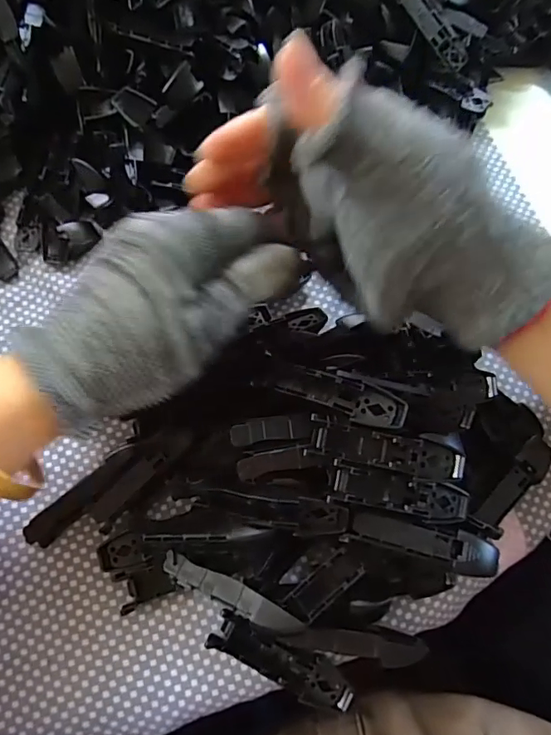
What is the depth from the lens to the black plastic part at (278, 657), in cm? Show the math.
Edge pixels: (221, 626), (352, 702)
Actual span across the line of sight ≈ 7.0 cm
Span in the image = √((352 − 221)² + (702 − 626)²) = 151 px
Focal length ≈ 510 px
Distance from the camera = focal length × actual span / span in the image = 510 × 7.0 / 151 = 23.6 cm
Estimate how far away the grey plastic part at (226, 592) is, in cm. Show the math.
Edge pixels: (165, 560), (301, 631)
Actual span across the line of sight ≈ 6.6 cm
Span in the image = √((301 − 165)² + (631 − 560)²) = 153 px
Distance from the camera = focal length × actual span / span in the image = 510 × 6.6 / 153 = 22.0 cm
